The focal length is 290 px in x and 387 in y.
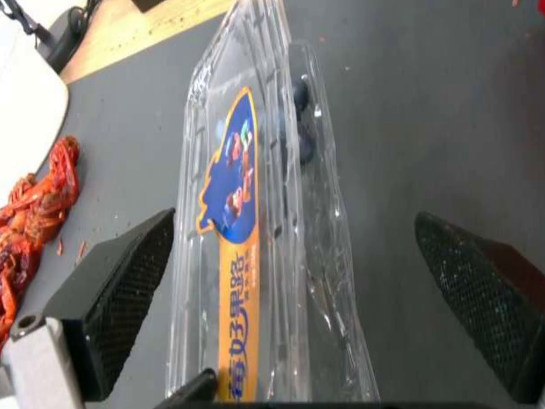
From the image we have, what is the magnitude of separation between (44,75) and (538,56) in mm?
578

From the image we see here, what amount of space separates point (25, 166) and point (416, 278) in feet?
1.73

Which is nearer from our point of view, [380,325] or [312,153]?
[380,325]

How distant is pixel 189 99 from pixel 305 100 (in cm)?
13.9

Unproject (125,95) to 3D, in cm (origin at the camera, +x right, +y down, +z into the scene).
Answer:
(-19.6, -10.9, 38.0)

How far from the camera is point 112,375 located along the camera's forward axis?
76 mm

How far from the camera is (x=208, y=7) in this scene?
1.186ft

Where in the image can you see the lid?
(235, 227)

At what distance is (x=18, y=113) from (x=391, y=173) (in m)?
0.49

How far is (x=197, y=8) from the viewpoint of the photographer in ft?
1.24

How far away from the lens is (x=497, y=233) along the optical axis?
14.0 centimetres

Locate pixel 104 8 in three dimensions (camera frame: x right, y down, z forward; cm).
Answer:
(-33.9, -29.7, 57.2)

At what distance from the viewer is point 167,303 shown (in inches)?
8.81

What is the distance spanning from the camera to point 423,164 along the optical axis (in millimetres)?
167

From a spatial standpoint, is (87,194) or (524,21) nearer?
(524,21)

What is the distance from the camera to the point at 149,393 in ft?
0.67

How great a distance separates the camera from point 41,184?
14.46 inches

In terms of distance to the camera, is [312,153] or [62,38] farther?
[62,38]
